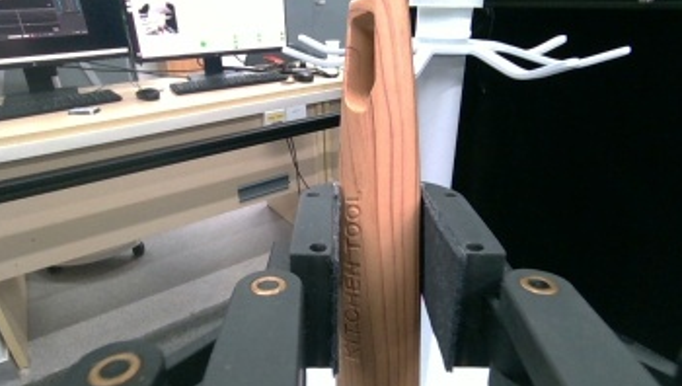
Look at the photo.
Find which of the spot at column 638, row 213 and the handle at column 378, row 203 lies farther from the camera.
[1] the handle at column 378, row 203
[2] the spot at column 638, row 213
[2] the spot at column 638, row 213
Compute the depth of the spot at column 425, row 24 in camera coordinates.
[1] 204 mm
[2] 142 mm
[2] 142 mm
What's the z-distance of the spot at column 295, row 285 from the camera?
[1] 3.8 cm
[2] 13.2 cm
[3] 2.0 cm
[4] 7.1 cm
[4] 7.1 cm
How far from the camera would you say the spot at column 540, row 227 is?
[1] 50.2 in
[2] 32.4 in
[1] 50.2 in
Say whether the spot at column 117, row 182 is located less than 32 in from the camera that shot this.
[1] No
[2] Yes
[1] No
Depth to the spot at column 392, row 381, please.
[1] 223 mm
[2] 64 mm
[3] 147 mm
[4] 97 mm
[4] 97 mm
